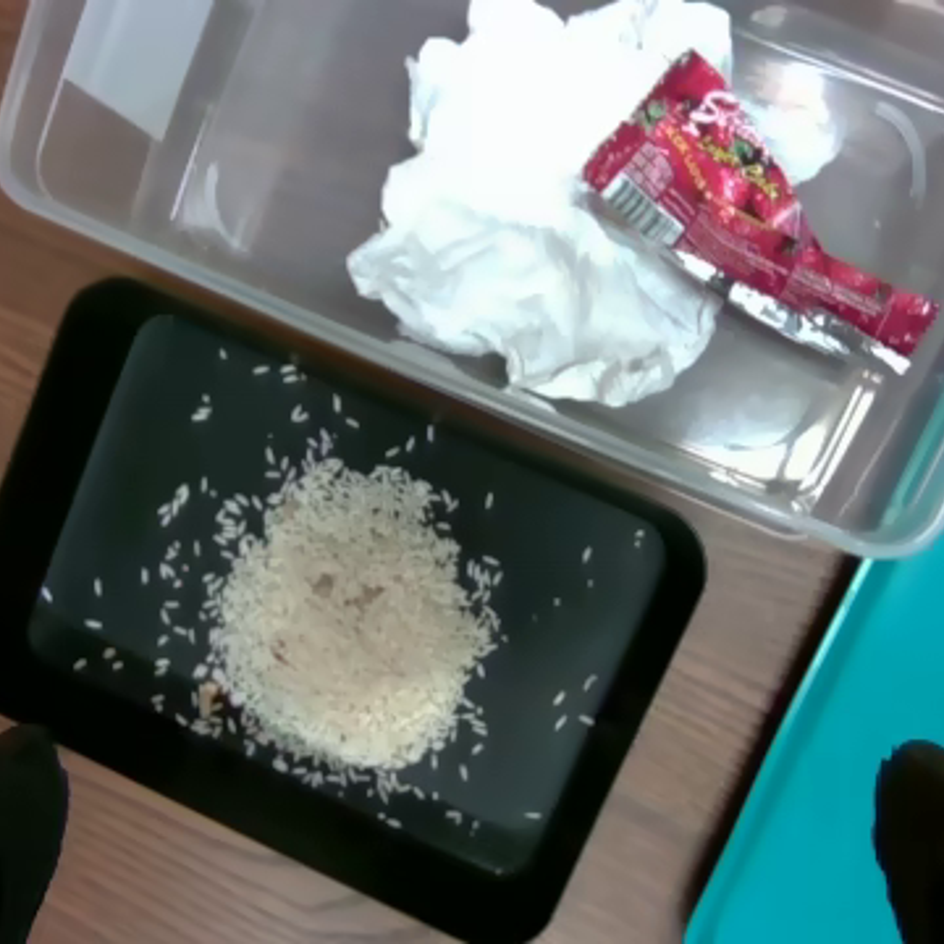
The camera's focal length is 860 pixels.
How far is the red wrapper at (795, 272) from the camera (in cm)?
31.3
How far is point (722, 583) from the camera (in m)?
0.35
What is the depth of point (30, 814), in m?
0.09
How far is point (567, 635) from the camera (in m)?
0.36
